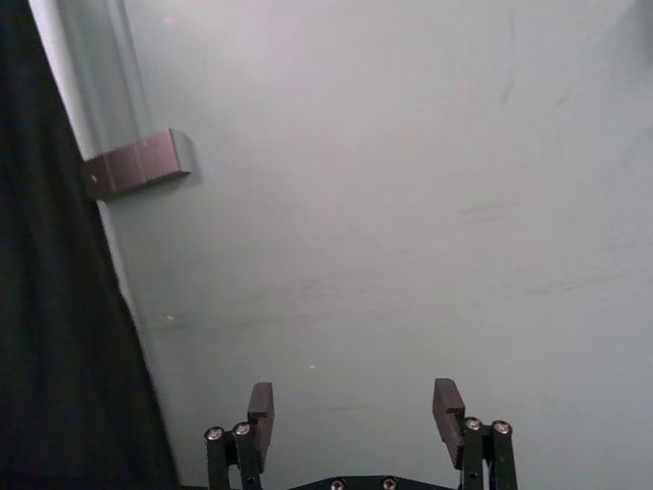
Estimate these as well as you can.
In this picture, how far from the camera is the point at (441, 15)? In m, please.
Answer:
The depth is 0.633 m.
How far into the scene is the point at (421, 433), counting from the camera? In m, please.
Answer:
Somewhere near 0.744 m.
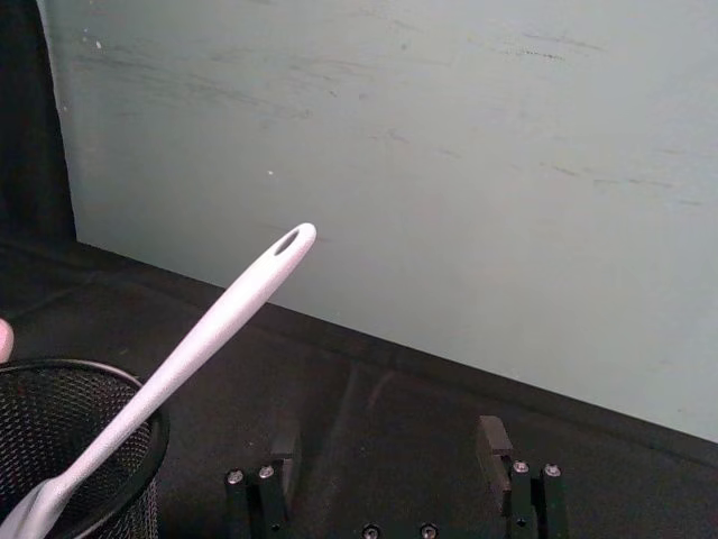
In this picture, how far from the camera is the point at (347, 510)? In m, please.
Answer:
The depth is 0.257 m.
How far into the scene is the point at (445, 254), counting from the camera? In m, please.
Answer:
Somewhere near 0.676 m.
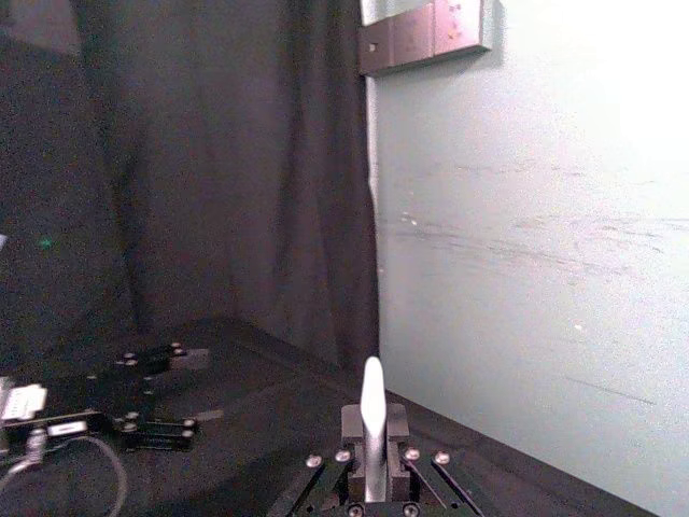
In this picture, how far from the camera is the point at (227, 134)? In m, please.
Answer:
The depth is 0.795 m.
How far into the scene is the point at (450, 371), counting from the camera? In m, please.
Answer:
Somewhere near 0.857 m.
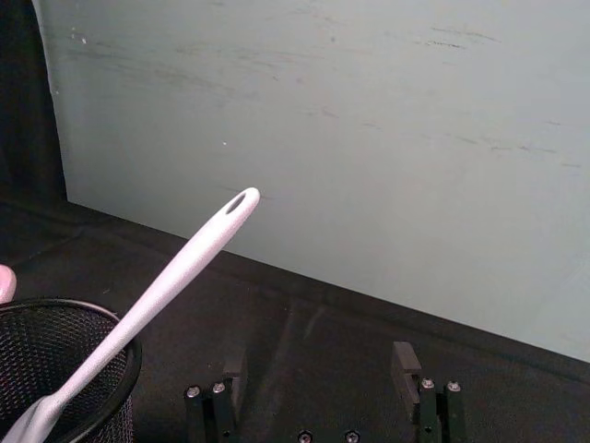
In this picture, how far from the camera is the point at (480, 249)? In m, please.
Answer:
The depth is 0.643 m.
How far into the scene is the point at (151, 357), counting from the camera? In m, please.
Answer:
Somewhere near 0.290 m.
